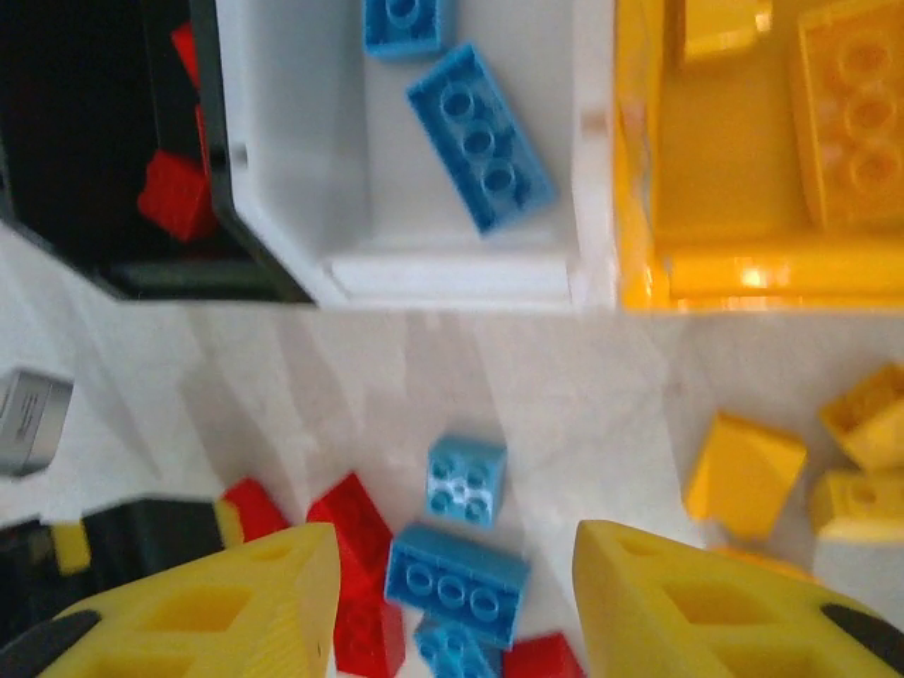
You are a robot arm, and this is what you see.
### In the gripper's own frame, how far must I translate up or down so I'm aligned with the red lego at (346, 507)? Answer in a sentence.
The up/down move of the end effector in its own frame that lines it up with the red lego at (346, 507) is 11.8 cm down.

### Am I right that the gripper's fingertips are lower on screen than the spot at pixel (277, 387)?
Yes.

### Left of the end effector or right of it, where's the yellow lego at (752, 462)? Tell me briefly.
Right.

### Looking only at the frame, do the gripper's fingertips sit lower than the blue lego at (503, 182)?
Yes.

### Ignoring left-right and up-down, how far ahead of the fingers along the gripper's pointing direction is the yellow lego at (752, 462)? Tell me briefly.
9.5 cm along the approach axis.

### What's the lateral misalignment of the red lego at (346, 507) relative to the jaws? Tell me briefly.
Roughly 5.0 cm left for the red lego at (346, 507).

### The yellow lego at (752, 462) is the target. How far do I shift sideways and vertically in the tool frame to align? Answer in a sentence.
To center the yellow lego at (752, 462) on the tool axis, the gripper moves 11.1 cm right and 5.7 cm down.

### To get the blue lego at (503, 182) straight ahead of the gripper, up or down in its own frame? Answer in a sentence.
For pointing at the blue lego at (503, 182), the required vertical shift in the gripper frame is up.

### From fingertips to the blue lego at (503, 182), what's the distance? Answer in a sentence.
It's 14.9 cm.

